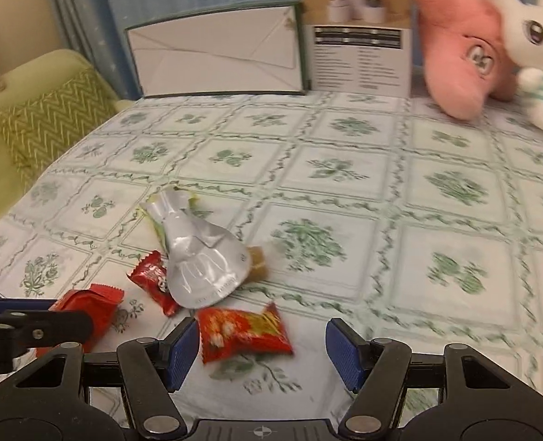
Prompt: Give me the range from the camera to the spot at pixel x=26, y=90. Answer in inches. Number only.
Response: 36.9

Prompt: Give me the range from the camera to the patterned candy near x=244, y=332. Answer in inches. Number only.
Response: 6.7

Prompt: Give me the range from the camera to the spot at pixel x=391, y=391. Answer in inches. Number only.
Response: 2.6

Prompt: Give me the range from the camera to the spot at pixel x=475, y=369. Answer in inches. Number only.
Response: 2.8

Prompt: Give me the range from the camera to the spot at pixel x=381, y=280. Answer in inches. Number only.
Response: 7.9

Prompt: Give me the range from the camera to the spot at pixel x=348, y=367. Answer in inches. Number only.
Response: 4.0

